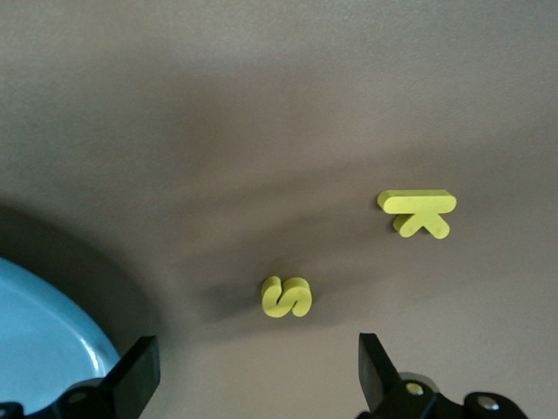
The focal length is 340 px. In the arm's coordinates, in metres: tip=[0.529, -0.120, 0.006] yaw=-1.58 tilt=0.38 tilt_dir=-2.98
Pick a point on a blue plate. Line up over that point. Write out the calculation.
Blue plate: at (55, 348)
Where the gripper would land: (259, 319)
Gap right in the picture ≈ -0.101 m
Gap up in the picture ≈ -0.002 m
Picture right, in the arm's axes = (cos(yaw), sin(yaw)) = (cos(-1.58), sin(-1.58)) = (-0.009, -1.000)
Picture up, in the arm's axes = (-sin(yaw), cos(yaw)) = (1.000, -0.009)
Move = gap right · picture right + gap up · picture up = -0.101 · (-0.009, -1.000) + (-0.002) · (1.000, -0.009) = (-0.001, 0.101) m
New position = tip + move = (0.529, -0.120) + (-0.001, 0.101) = (0.528, -0.019) m
Distance to move = √((-0.001)² + 0.101²) = 0.101 m
Lined up before moving (within 0.02 m)? 0.101 ≥ 0.02, so no
